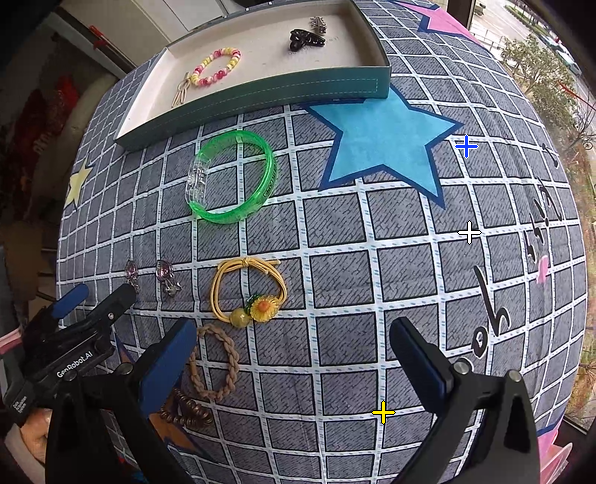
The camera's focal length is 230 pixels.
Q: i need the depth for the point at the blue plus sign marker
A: 126 mm
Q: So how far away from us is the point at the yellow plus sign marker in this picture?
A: 119 mm
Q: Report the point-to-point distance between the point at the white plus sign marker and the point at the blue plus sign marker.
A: 72 mm
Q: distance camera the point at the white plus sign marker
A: 121 mm
